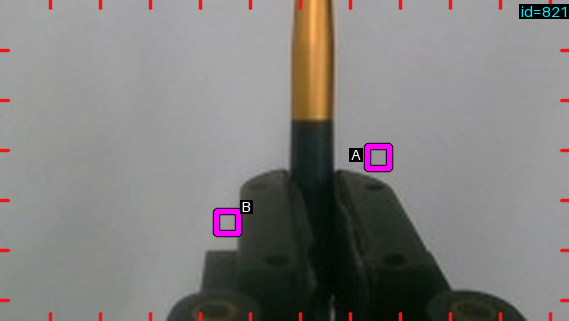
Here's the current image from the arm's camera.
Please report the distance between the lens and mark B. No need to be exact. 15 centimetres from the camera.
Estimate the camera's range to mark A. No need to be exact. Estimated at 17 centimetres.
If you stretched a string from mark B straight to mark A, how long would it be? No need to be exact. Roughly 5 centimetres.
